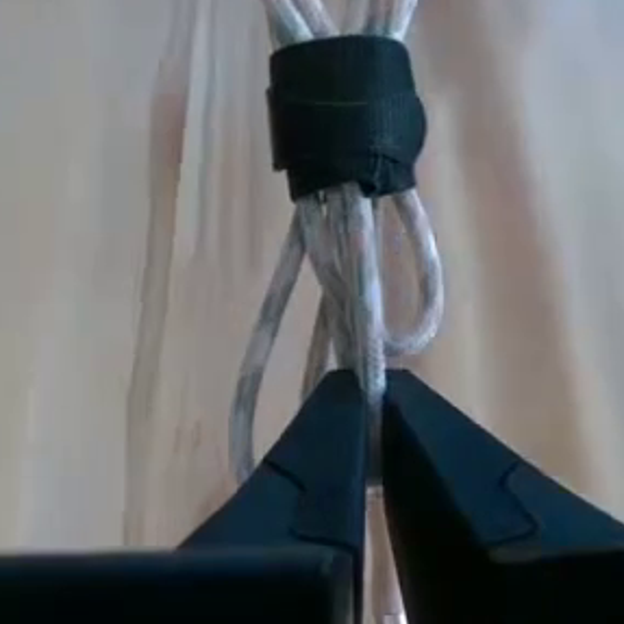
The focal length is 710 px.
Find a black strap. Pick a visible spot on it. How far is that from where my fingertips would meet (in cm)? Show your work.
Where the fingertips would meet: at (380, 395), depth ≈ 10.9 cm
Black strap: at (348, 125), depth ≈ 10.0 cm
Forward = object depth - fingertip depth = 10.0 - 10.9 = -0.9 cm
Right of the fingertips ≈ -0.5 cm
Down from the fingertips ≈ -4.0 cm
Total distance = sqrt(forward^2 + right^2 + down^2) = sqrt((-0.9)^2 + (-0.5)^2 + (-4.0)^2) = 4.1 cm
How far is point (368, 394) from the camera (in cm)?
9.6
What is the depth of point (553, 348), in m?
0.313
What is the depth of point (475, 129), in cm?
36.0
